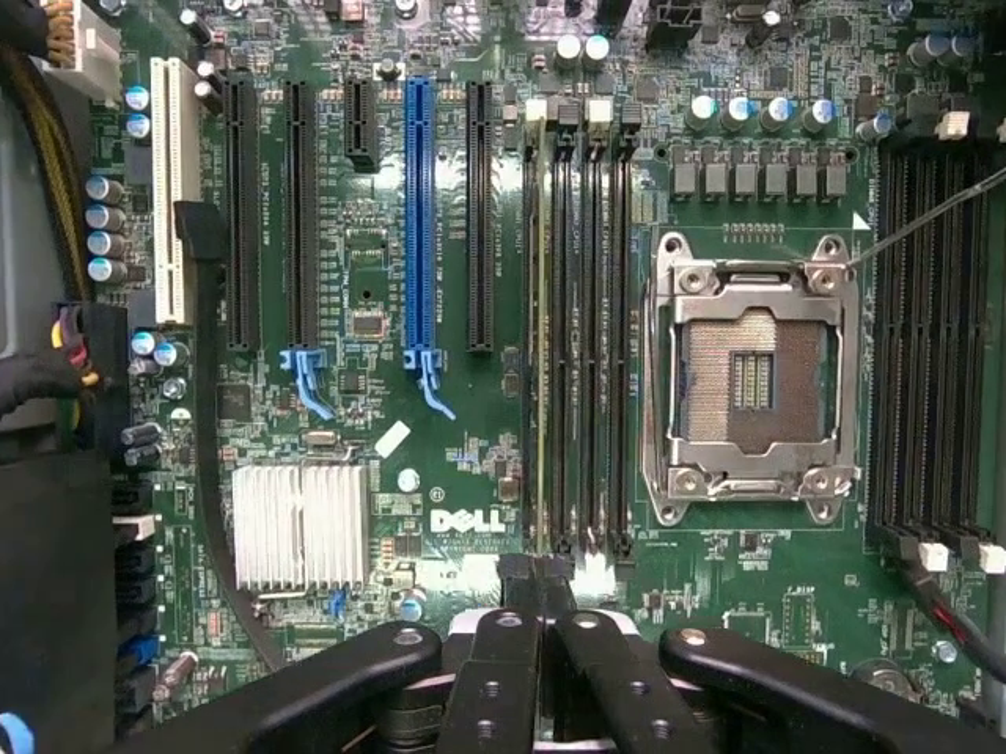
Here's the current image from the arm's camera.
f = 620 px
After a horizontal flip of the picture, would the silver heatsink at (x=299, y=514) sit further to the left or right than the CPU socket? Right.
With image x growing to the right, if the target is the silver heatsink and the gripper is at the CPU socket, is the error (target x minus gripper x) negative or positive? Negative.
